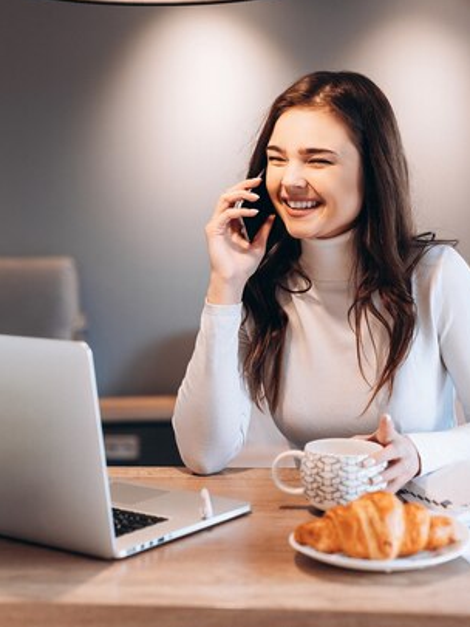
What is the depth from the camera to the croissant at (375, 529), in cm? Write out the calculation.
Edges: (295, 529), (456, 529)
Real size across the line of sight ≈ 19.0 cm
Size in the image = 456 − 295 = 161 px
Focal length ≈ 1030 px
Distance = focal length × real size ÷ size in the image = 1030 × 19.0 ÷ 161 = 121.6 cm
